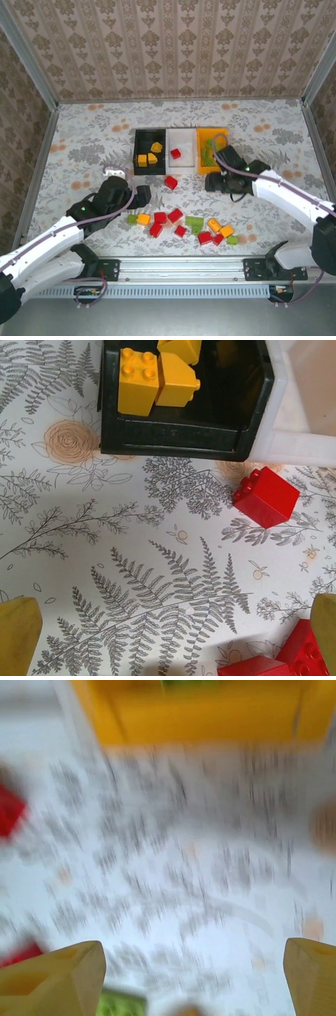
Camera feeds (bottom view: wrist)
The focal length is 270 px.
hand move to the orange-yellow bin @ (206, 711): right by 0.7 cm, up by 7.6 cm and forward by 8.2 cm
